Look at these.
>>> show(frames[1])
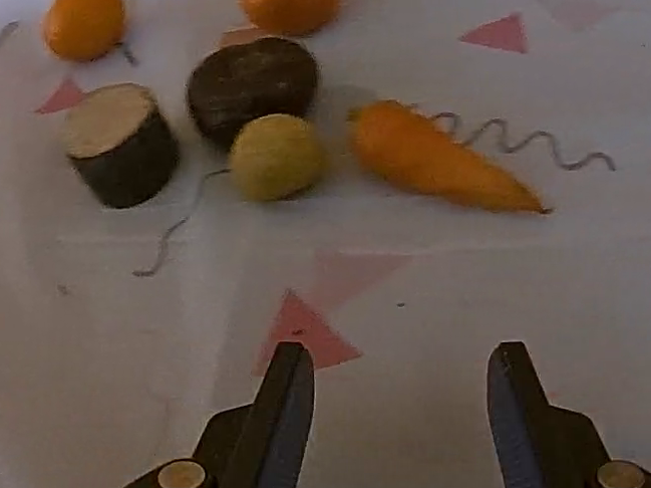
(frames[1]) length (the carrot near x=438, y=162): 2 in
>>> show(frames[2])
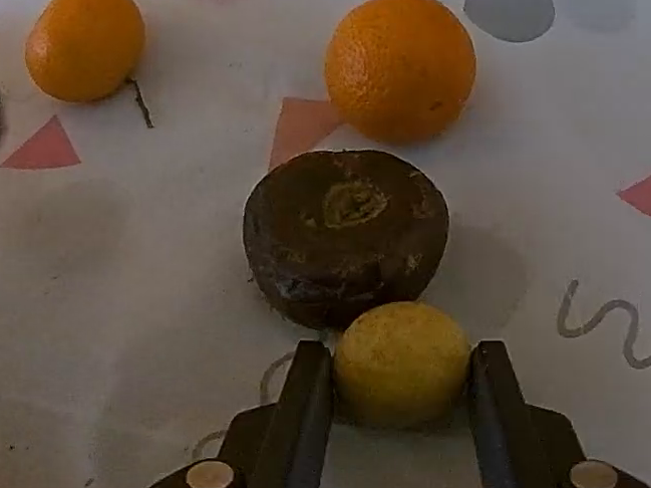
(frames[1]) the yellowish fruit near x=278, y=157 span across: 1 in
